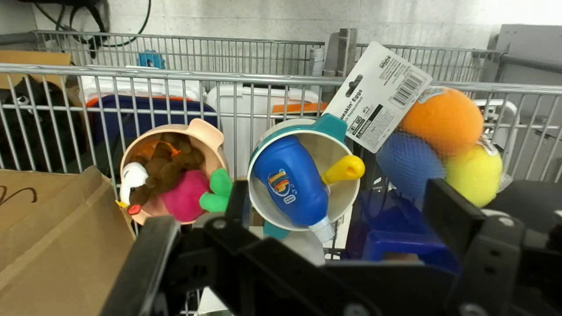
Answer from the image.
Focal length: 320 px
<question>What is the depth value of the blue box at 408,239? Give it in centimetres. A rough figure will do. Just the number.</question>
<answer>29</answer>
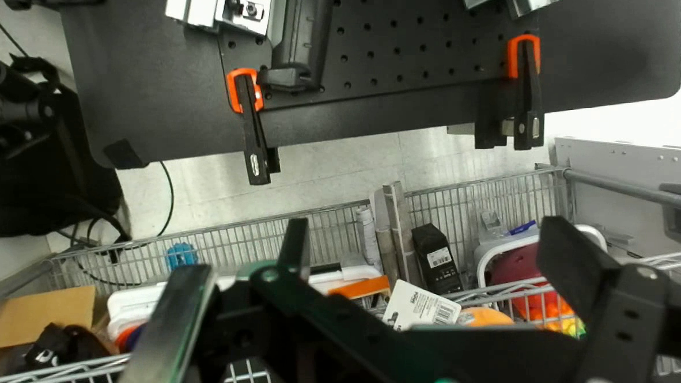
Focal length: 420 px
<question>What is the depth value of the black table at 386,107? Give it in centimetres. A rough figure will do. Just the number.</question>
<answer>42</answer>
